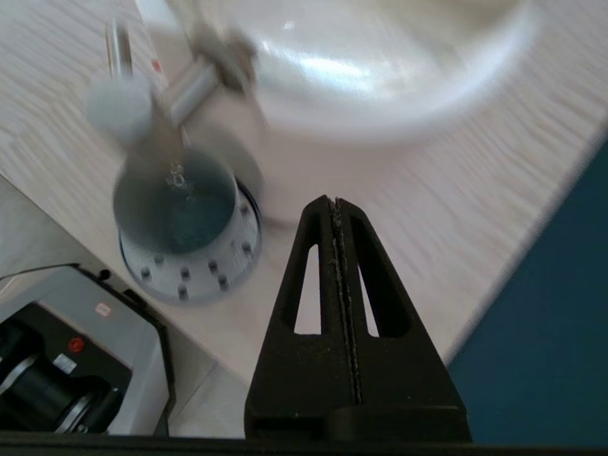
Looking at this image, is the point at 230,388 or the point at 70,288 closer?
the point at 70,288

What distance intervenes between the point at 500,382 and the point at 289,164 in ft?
1.88

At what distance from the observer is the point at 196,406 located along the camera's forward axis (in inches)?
40.75

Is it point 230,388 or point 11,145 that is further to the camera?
point 230,388

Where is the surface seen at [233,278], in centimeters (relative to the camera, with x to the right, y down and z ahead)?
(-6.1, 4.3, 34.4)

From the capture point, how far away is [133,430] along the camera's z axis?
78.4cm

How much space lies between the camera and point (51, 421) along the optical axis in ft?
2.64

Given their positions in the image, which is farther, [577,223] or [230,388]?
[230,388]

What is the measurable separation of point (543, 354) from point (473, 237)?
1.462ft

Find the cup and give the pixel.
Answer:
[176,205]

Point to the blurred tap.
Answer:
(192,89)

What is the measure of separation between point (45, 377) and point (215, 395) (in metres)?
0.40

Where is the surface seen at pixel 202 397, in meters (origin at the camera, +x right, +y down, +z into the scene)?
(-0.263, 0.438, 1.041)

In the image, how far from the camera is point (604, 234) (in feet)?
2.58

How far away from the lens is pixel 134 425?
30.46 inches

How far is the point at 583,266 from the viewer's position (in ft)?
2.52

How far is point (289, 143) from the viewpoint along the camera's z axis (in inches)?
16.51

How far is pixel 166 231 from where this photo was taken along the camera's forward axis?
9.30 inches

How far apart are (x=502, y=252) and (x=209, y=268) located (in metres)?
0.30
